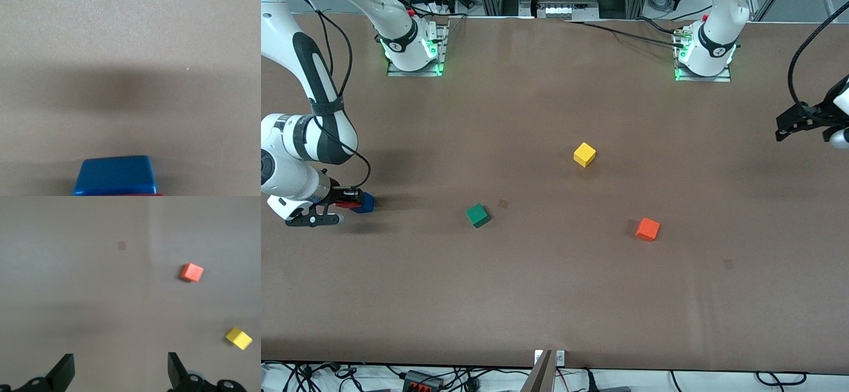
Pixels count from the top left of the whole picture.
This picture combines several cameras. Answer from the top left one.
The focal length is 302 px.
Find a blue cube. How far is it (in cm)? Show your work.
Pixel: (115, 176)
Opposite edges: (76, 179), (153, 174)
Span in the image = √((153 − 76)² + (179 − 174)²) = 77 px
Actual span ≈ 4.8 cm
Depth = focal length × actual span ÷ span in the image = 302 × 4.8 ÷ 77 = 18.8 cm
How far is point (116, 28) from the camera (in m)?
0.198
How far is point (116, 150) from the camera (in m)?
0.220
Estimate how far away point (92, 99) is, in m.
0.209
